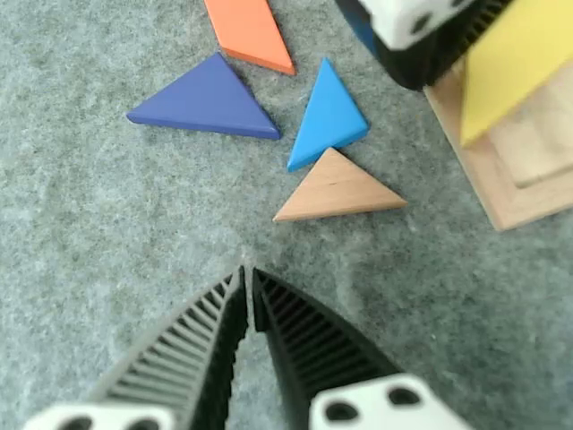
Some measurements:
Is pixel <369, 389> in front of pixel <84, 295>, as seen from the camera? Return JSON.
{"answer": true}
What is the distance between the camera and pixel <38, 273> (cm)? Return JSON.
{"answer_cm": 16.3}
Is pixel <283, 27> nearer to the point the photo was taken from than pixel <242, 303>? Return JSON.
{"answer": false}
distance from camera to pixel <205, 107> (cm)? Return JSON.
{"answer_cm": 15.4}
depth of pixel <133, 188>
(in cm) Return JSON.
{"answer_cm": 16.3}
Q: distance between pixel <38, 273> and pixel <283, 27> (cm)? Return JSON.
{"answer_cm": 13.9}
